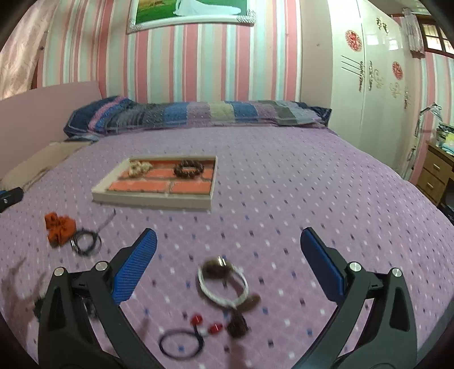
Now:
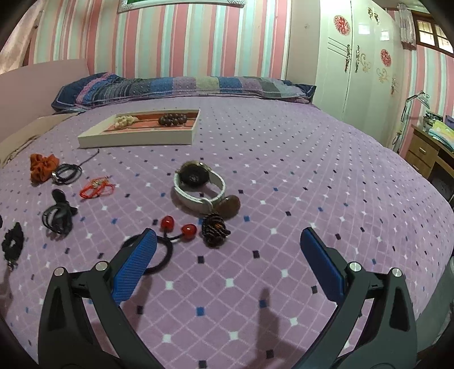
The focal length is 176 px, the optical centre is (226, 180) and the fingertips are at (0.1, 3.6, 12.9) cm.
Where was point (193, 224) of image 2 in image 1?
[219, 321]
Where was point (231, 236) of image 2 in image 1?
[252, 328]
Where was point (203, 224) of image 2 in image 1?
[228, 322]
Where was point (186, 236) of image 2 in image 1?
[214, 332]
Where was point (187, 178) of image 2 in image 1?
[211, 271]
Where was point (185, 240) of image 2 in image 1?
[213, 333]
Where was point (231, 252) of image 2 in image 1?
[251, 342]
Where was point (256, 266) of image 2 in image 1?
[270, 353]
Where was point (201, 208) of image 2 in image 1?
[226, 306]
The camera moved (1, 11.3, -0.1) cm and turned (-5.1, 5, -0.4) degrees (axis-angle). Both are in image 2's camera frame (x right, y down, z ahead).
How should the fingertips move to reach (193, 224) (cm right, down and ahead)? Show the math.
Match in image 1: (219, 321)
Lens distortion: too large to triangulate
Estimated depth ≈ 19.0 cm
Right of the camera = (x − centre x) × depth / focal length = (193 − 226) × 19.0 / 176 = -3.6 cm
Down from the camera = (y − centre y) × depth / focal length = (224 − 180) × 19.0 / 176 = 4.8 cm
From the fingertips = (right, down, depth) − fingertips = (-3.6, 4.8, 19.0) − (0.1, 3.6, 12.9) = (-3.7, 1.2, 6.1) cm
Between the fingers? no
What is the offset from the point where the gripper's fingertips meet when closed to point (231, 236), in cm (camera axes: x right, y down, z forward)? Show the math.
Match in image 1: (252, 328)
Lens distortion: too large to triangulate
Estimated depth ≈ 17.9 cm
Right of the camera = (x − centre x) × depth / focal length = (231 − 226) × 17.9 / 176 = 0.5 cm
Down from the camera = (y − centre y) × depth / focal length = (236 − 180) × 17.9 / 176 = 5.7 cm
From the fingertips = (right, down, depth) − fingertips = (0.5, 5.7, 17.9) − (0.1, 3.6, 12.9) = (0.4, 2.1, 5.0) cm
Between the fingers? no
